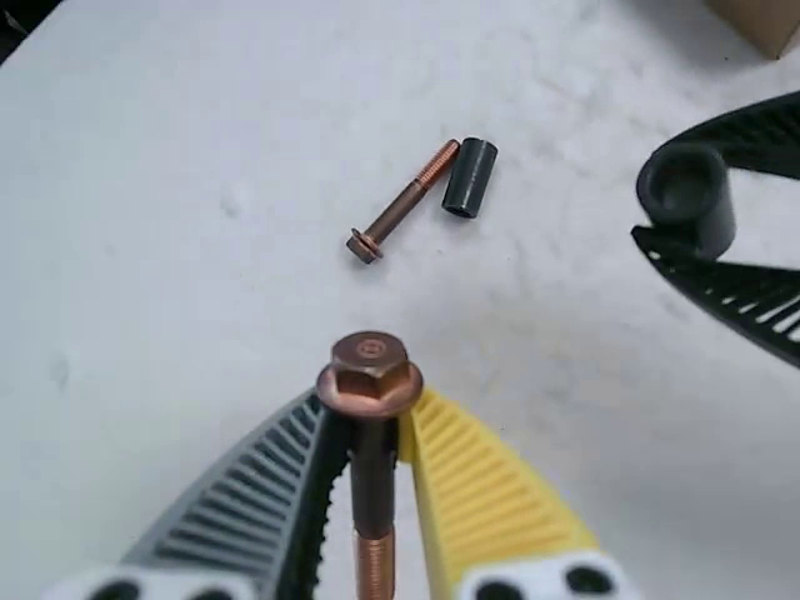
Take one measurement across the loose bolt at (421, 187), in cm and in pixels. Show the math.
Real size ≈ 7.1 cm
Opposite edges: (355, 254), (459, 150)
Apparent size = sqrt((459 - 355)^2 + (254 - 150)^2) = 147 px
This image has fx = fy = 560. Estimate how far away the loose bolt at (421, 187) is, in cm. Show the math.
Distance = focal length * real size / apparent size = 560 * 7.1 / 147 = 27.0 cm
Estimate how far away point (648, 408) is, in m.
0.236
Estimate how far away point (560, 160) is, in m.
0.259
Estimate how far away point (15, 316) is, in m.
0.359
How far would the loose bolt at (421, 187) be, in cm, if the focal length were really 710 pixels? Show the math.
Distance = focal length * real size / apparent size = 710 * 7.1 / 147 = 34.3 cm
